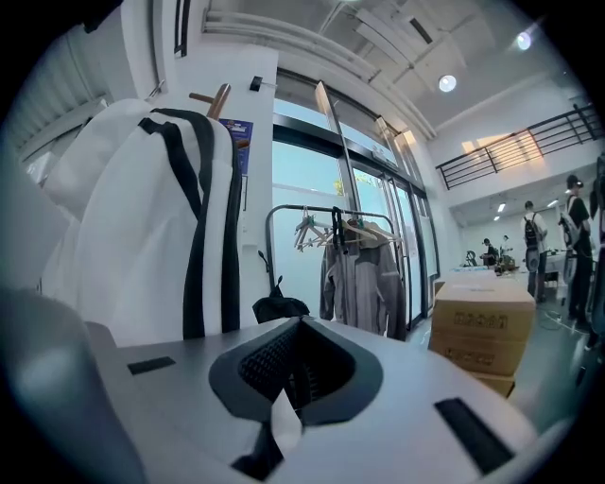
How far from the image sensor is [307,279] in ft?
3.472

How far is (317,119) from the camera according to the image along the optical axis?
1.495 m

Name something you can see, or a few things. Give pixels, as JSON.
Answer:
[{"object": "white garment", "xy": [142, 218]}]

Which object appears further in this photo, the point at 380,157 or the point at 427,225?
the point at 427,225

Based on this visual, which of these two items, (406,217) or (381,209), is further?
(406,217)

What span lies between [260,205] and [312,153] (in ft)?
3.652

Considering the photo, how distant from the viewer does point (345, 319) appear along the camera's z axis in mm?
907

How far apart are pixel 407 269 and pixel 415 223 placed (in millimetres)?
946

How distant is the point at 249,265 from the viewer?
26.47 inches

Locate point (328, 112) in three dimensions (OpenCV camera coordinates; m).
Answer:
(0.362, -1.906, 1.610)

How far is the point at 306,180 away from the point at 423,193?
291.6 cm

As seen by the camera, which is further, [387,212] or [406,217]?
[406,217]

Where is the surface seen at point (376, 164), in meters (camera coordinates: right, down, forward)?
(1.049, -1.160, 1.754)

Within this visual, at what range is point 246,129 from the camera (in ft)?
2.400

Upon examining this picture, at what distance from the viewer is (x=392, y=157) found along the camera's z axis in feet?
7.501

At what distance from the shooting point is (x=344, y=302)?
0.916 meters

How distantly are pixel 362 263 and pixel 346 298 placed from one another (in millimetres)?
263

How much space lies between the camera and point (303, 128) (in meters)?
1.266
